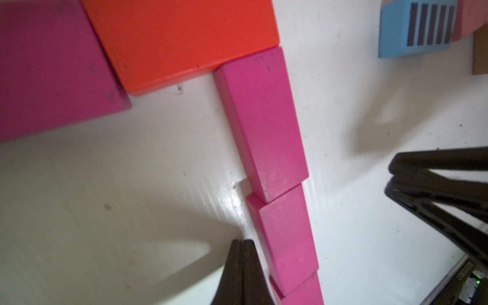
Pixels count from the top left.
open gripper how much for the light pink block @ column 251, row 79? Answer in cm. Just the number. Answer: 3.0
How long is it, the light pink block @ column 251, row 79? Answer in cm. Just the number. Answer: 5.9
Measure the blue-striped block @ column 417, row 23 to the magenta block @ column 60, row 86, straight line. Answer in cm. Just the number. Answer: 17.4
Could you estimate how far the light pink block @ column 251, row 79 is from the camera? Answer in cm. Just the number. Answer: 6.9
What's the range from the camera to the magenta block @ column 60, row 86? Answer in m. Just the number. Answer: 0.048
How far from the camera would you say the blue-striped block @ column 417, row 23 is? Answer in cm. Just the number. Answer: 10.1
